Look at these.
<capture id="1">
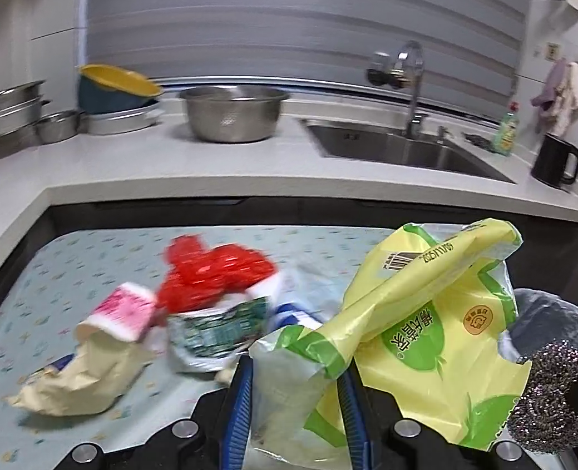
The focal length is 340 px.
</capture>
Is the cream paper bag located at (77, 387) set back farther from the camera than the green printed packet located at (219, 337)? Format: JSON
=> {"value": false}
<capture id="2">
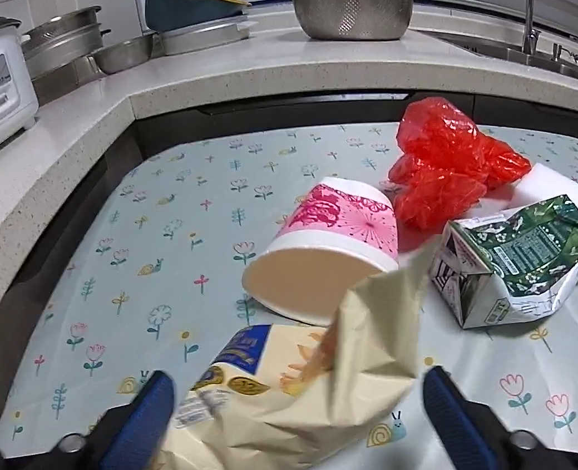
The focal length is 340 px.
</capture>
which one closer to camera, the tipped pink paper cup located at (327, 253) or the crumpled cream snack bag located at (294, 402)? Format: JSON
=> {"value": "crumpled cream snack bag"}
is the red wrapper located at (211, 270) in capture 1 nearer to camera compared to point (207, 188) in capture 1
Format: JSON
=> {"value": true}
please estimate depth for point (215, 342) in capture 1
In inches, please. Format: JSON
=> {"value_in": 13.0}
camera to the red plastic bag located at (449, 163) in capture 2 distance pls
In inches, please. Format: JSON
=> {"value_in": 7.8}
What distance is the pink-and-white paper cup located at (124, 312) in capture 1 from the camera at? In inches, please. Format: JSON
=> {"value_in": 12.8}
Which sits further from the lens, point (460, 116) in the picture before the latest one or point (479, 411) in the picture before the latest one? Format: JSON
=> {"value": "point (460, 116) in the picture before the latest one"}
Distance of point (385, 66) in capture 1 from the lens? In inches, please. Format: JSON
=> {"value_in": 32.4}
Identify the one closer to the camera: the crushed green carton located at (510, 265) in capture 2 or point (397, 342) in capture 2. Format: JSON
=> {"value": "point (397, 342) in capture 2"}
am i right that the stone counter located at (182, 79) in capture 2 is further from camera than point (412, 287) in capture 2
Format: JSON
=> {"value": true}
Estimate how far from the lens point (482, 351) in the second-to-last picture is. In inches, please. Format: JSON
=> {"value_in": 5.9}
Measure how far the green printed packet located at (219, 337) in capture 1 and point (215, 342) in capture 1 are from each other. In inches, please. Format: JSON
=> {"value_in": 0.3}
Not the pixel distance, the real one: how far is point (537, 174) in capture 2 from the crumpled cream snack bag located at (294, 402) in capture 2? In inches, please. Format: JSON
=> {"value_in": 10.5}
